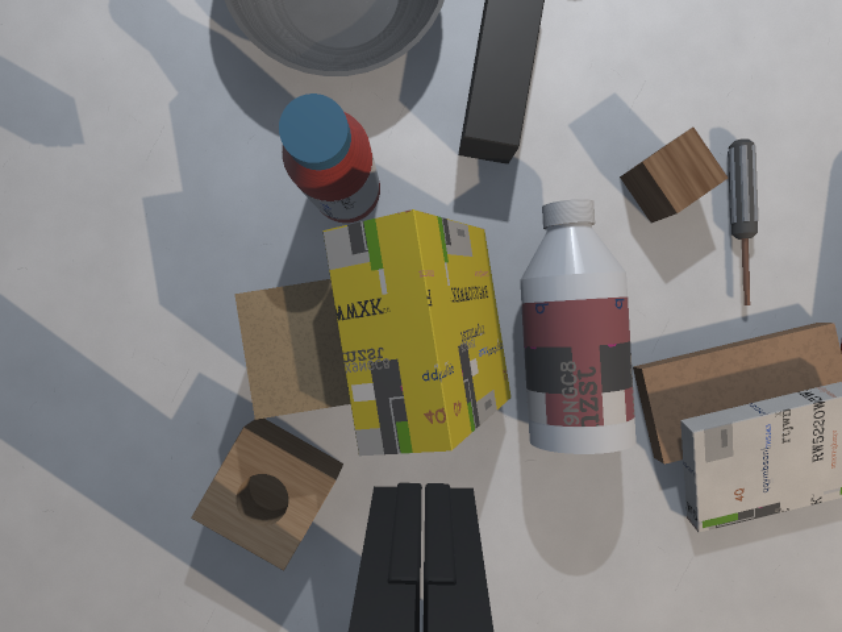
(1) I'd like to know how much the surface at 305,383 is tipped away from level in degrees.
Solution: 0 degrees
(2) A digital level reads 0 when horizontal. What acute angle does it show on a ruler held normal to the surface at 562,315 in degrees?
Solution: 62 degrees
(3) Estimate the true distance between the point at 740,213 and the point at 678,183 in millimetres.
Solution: 58 mm
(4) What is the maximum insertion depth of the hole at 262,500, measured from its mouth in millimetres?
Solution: 27 mm
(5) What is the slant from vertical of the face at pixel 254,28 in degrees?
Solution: 34 degrees
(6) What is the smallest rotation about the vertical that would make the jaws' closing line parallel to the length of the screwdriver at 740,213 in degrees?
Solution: 87 degrees
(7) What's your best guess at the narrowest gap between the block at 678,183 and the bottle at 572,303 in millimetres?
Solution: 36 mm
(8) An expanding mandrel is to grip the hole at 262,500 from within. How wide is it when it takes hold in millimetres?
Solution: 31 mm
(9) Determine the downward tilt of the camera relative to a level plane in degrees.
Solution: 89 degrees
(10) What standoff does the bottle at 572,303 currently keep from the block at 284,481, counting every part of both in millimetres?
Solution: 117 mm
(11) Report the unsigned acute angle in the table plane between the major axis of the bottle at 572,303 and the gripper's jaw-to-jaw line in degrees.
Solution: 86 degrees
